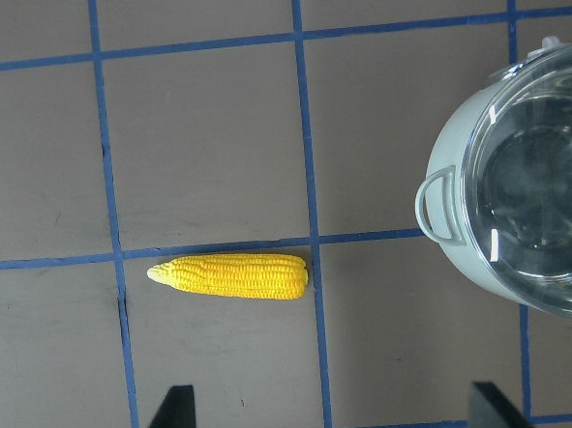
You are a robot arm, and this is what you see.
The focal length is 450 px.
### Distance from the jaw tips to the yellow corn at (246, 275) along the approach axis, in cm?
Still 33.4 cm.

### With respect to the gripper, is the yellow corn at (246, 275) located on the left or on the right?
It's left for the yellow corn at (246, 275).

